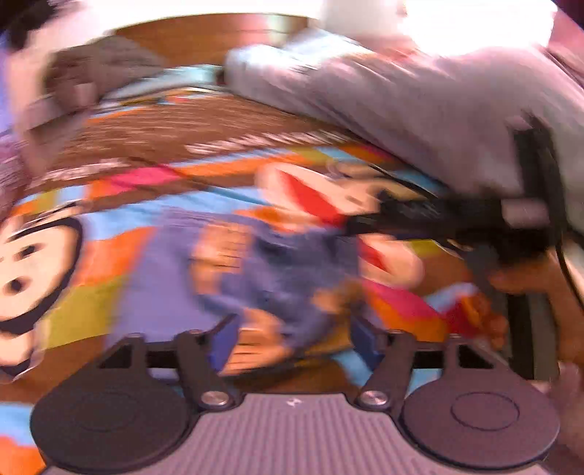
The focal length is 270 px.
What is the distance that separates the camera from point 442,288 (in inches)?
10.61

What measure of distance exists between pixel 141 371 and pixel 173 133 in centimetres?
76.6

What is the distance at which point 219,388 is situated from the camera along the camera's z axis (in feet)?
0.211

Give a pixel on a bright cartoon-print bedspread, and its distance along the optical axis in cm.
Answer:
[120,204], 37.6 cm

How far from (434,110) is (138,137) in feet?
2.487

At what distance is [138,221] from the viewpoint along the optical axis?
0.342 meters

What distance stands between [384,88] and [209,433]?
0.646m

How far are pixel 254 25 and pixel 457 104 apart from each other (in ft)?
5.815

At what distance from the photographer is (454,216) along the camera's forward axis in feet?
0.485

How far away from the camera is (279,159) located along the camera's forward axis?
0.535 meters

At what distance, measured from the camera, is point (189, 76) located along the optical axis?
3.991ft

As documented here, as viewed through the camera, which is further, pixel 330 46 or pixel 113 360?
pixel 330 46

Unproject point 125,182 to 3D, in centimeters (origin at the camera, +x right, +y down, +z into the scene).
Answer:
(-32.7, -13.8, 43.4)

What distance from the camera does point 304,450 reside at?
0.145 feet

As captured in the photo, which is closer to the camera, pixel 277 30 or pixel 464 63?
pixel 464 63

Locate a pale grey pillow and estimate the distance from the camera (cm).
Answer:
(402, 94), 45.7 cm

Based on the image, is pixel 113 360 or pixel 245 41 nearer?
pixel 113 360

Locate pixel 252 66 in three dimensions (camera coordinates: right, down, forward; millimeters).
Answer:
(-206, -880, 1041)

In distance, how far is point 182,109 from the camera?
35.58 inches

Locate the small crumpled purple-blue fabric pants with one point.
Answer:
(270, 262)
